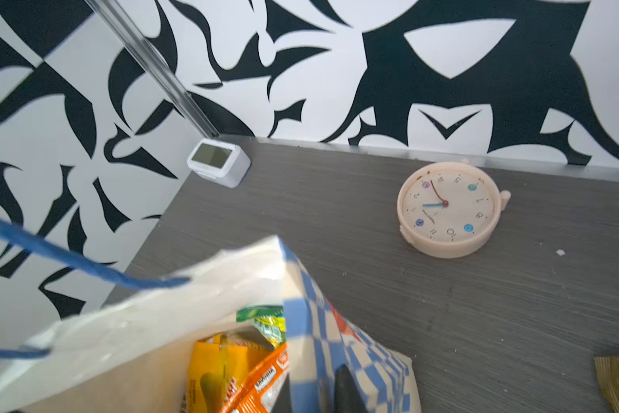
Could you tell me the width of the round cream clock? I need it in m. No need to be exact. about 0.13m
Give the depth of the round cream clock relative to the camera. I need it in m. No need to be exact. about 0.36m
